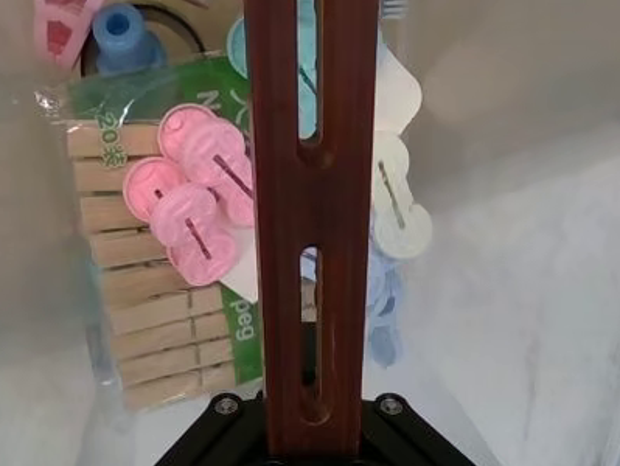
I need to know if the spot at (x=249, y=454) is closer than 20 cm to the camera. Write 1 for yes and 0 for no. 1
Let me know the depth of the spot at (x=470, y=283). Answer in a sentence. The z-distance from the camera to the spot at (x=470, y=283) is 41.0 cm.
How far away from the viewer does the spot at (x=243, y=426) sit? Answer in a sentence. From the viewpoint of this photo, the spot at (x=243, y=426) is 13.9 cm away.
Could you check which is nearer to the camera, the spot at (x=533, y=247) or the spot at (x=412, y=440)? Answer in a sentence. Weighing the spot at (x=533, y=247) against the spot at (x=412, y=440) for camera distance, the nearer is the spot at (x=412, y=440).
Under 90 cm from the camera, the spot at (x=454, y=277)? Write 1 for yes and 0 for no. 1
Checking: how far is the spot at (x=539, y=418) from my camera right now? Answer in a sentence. From the lens, the spot at (x=539, y=418) is about 46.7 cm away.
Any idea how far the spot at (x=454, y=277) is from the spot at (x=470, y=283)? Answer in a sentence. The segment joining the spot at (x=454, y=277) and the spot at (x=470, y=283) has a length of 1.2 cm.
